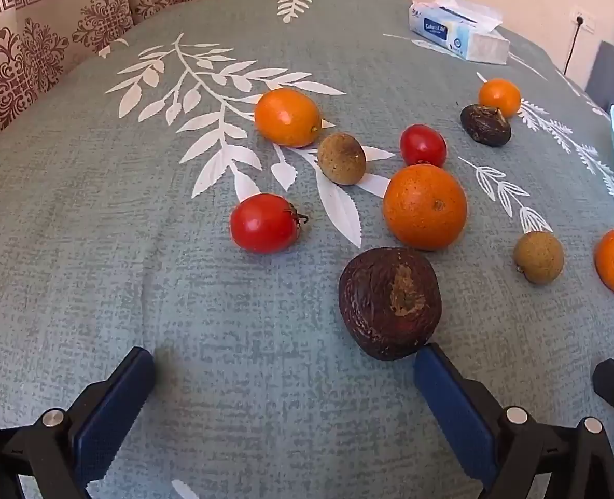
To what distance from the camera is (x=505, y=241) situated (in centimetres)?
14.9

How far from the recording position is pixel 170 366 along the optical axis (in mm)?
103

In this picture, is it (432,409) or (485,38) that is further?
(485,38)

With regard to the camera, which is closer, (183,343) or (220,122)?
(183,343)

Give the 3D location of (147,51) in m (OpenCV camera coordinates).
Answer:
(-0.178, -0.230, 0.281)

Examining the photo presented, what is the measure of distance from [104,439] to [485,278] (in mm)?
160

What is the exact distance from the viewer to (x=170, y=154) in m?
0.175

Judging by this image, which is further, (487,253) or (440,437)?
(487,253)

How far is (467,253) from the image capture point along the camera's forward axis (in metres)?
0.142

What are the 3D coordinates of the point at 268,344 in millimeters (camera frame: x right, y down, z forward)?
(-14, 34, 112)

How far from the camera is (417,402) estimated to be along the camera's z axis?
0.328 feet

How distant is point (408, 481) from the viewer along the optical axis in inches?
3.24

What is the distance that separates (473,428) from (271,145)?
173 mm

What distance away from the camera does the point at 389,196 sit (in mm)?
134

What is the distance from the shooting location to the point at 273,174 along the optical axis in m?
0.169

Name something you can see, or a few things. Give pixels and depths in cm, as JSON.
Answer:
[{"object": "teal leaf-print tablecloth", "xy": [132, 279], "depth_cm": 12.3}, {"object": "wrinkled dark brown fruit", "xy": [389, 303], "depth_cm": 10.2}]

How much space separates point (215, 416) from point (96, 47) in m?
0.581

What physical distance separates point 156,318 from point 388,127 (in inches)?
7.19
